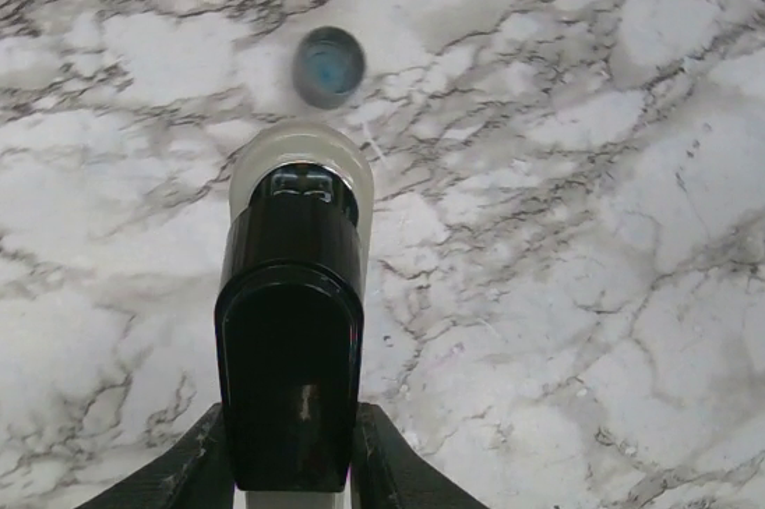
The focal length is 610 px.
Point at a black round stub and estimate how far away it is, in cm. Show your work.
Pixel: (331, 60)
Opposite edges: (293, 67), (365, 67)
Size in pixels = 365 - 293 = 72 px
Real size ~ 3.3 cm
Distance from the camera = focal length * real size / size in pixels = 610 * 3.3 / 72 = 28.0 cm
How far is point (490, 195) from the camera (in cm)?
30.8
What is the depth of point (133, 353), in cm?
26.8
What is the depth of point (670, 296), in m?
0.34
